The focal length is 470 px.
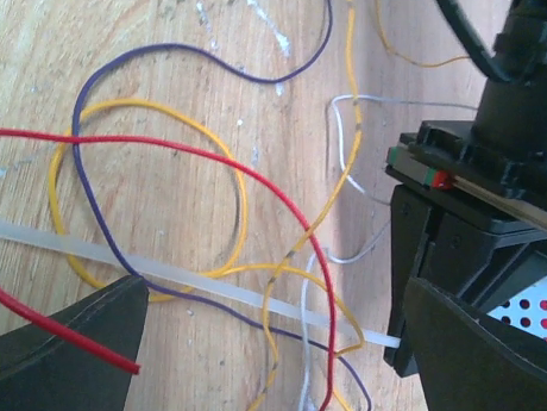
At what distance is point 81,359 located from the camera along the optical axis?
0.337 feet

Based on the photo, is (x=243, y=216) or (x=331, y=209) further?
(x=331, y=209)

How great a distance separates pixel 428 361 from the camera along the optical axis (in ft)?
0.41

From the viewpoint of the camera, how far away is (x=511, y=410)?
7.7 cm

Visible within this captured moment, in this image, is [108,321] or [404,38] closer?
[108,321]

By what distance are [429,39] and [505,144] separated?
225mm

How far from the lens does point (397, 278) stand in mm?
199

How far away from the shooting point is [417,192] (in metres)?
0.19

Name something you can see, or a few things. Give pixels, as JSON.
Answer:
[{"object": "zip tie", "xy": [206, 282]}]

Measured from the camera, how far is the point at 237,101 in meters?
0.21

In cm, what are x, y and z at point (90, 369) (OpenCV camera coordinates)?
(-4.2, 3.8, 10.7)

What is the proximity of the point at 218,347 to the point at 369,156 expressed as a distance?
15.5 cm

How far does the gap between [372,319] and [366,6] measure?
0.642 feet

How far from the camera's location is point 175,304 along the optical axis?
0.571ft

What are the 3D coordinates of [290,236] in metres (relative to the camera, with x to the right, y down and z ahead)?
(0.008, 0.015, 0.226)

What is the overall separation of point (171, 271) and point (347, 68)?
16.7 cm

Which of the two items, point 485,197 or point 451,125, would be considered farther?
point 451,125

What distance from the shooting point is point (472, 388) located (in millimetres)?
94
